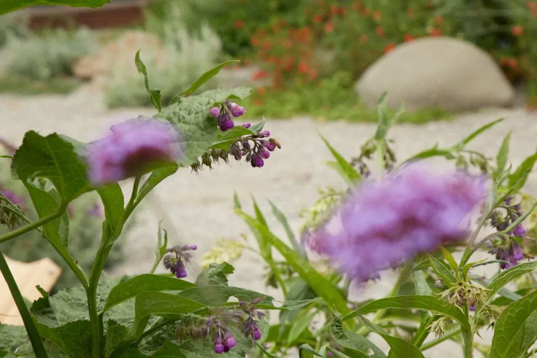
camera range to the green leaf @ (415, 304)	1.02 m
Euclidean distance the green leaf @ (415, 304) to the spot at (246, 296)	0.17 m
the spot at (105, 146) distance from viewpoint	0.85 m
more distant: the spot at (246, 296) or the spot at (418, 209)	the spot at (246, 296)
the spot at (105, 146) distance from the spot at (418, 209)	0.25 m
